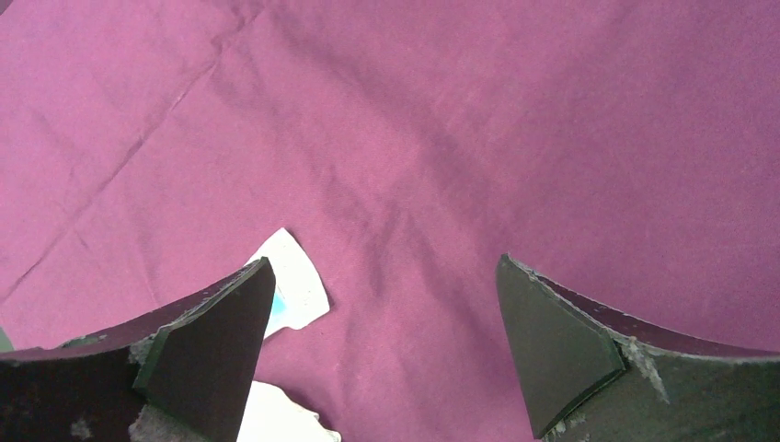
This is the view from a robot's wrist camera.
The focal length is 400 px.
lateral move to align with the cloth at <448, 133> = 36 mm right.
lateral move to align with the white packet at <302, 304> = 51 mm left.
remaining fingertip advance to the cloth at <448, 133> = 100 mm.
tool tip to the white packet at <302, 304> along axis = 33 mm.
